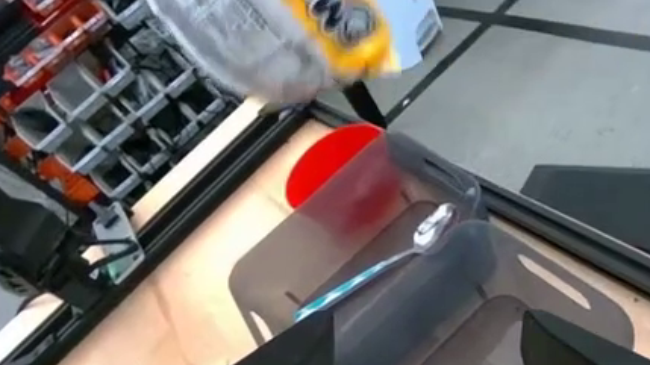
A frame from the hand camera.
If the packet seen at [279, 23] is dragged toward the spoon seen at [385, 265], which side of the packet seen at [279, 23] trails, right or left?
A) right
B) left
Answer: B
In the camera's image, would moving the spoon seen at [385, 265] straight to the left head it toward the packet seen at [279, 23]?
A) yes
B) no
Answer: A
Would a stick that only spans the distance from the camera to the spoon seen at [385, 265] be long enough to touch the packet seen at [279, 23] from the camera?
A) no
B) yes
Answer: B
If an editor dragged the two together until they overlapped, respecting occlusion by depth, which of the packet seen at [279, 23] or the spoon seen at [385, 265] would stay fully visible?
A) the packet
B) the spoon
Answer: A
With pixel rows counted downward from the top edge, which has the larger row number, the spoon seen at [385, 265] or the packet seen at [279, 23]?
A) the packet
B) the spoon
Answer: B
